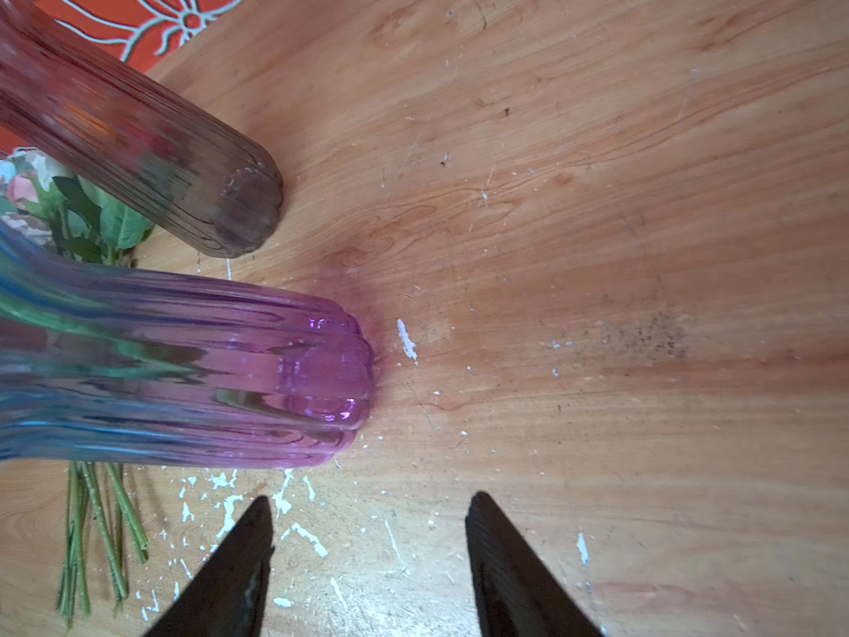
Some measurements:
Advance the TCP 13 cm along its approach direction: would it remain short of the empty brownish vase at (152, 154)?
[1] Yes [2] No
1
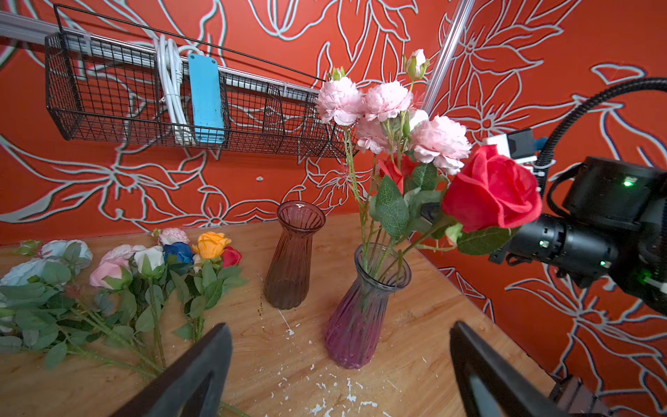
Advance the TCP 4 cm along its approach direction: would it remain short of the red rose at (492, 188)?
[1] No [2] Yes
2
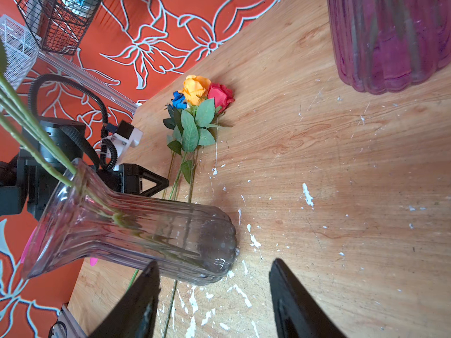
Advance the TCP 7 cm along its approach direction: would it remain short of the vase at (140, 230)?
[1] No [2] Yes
2
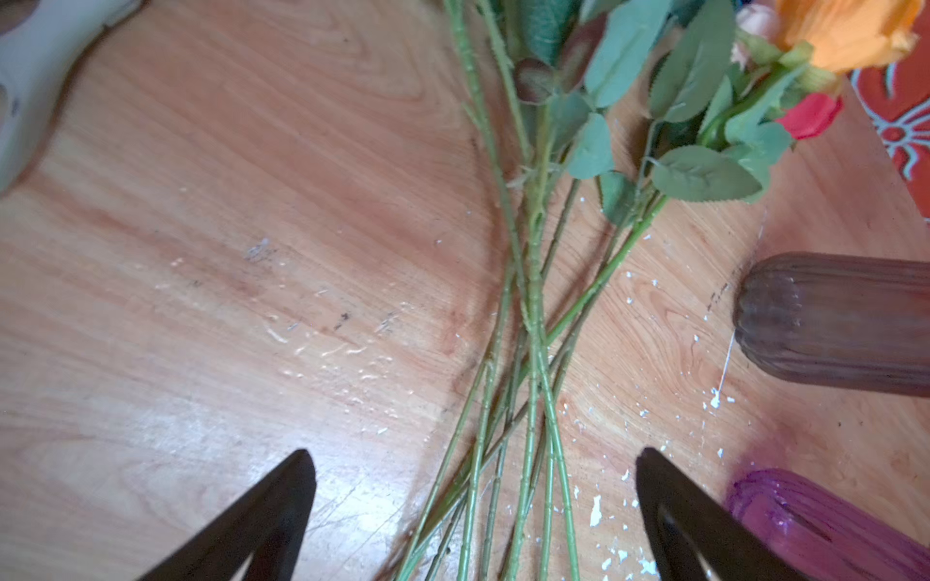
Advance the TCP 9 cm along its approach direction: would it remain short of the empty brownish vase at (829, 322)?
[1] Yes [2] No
1
